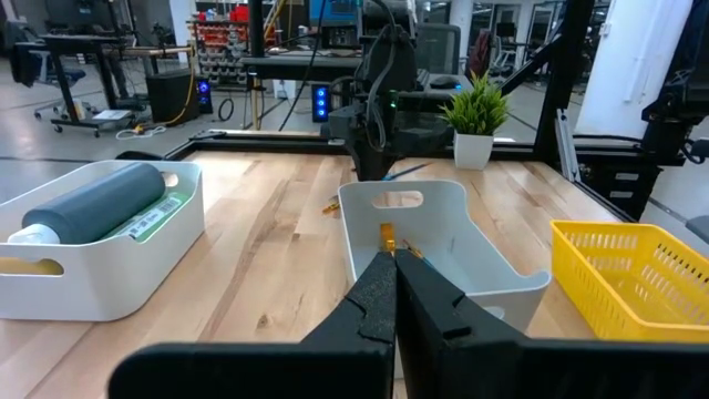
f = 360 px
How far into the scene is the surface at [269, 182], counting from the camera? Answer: 0.598 meters
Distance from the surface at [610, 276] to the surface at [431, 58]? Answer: 1.502 meters
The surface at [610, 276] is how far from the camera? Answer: 0.380 meters
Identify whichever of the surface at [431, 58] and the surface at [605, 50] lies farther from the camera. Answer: the surface at [605, 50]
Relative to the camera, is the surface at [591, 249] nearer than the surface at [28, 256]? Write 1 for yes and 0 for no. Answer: 0
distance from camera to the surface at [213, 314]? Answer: 0.325 meters
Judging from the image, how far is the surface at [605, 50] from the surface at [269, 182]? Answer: 3.405 meters
